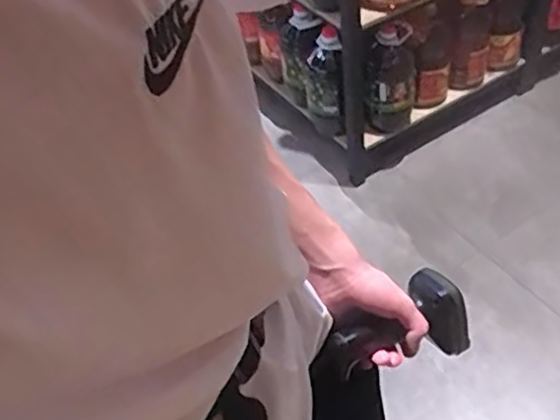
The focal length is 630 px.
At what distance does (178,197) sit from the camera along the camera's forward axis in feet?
0.945

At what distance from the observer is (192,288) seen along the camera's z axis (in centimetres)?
32.3

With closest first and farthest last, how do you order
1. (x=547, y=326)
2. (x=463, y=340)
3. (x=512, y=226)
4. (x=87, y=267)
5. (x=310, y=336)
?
(x=87, y=267), (x=310, y=336), (x=463, y=340), (x=547, y=326), (x=512, y=226)

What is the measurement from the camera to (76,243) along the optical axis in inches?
10.02

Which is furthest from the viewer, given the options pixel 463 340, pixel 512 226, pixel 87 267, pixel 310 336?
pixel 512 226

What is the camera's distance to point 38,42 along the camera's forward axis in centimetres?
21.6

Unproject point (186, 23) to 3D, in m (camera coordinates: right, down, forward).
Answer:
(-0.036, -0.073, 0.264)

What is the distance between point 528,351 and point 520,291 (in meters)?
0.185

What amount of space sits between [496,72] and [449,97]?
0.170 m

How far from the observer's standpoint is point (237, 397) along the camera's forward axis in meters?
0.437

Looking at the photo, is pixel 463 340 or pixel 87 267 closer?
pixel 87 267

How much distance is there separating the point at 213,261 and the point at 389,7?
4.683ft

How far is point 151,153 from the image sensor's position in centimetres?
26.8

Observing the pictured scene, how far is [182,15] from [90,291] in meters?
0.117

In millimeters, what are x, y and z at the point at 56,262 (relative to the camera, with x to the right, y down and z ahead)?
(-84, 20, 248)

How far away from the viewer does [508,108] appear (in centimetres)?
210.6

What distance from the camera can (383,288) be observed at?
58.1 cm

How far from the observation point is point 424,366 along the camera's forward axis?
1.501 meters

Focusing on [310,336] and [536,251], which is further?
[536,251]

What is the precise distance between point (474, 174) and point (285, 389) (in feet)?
5.135

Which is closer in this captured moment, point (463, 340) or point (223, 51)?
point (223, 51)

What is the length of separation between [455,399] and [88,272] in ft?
4.409

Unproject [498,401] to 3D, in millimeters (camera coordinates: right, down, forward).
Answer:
(513, 449, 1418)
